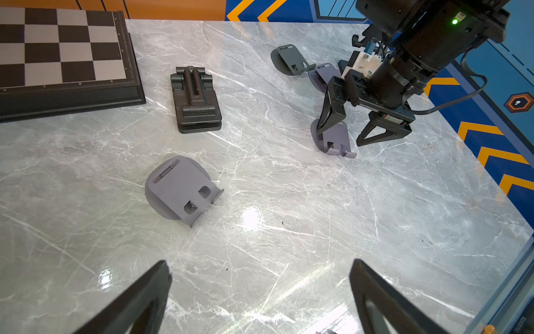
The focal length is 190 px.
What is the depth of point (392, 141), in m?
0.426
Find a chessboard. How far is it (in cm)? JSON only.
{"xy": [67, 57], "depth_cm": 25.6}
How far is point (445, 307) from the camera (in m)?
0.299
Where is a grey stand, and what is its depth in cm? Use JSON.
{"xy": [180, 189], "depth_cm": 24.2}
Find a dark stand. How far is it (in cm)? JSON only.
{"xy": [199, 117], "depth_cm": 29.0}
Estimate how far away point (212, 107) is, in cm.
29.3
